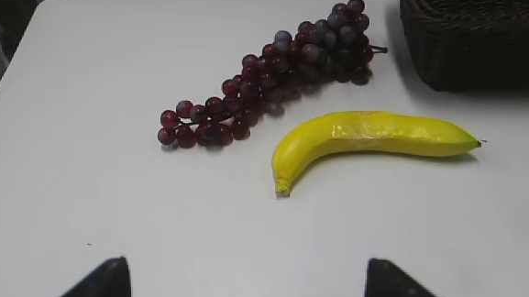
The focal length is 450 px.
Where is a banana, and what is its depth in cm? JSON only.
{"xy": [369, 141], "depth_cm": 40.6}
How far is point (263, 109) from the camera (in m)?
0.472
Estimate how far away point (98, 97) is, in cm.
51.4
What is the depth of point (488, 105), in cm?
44.9
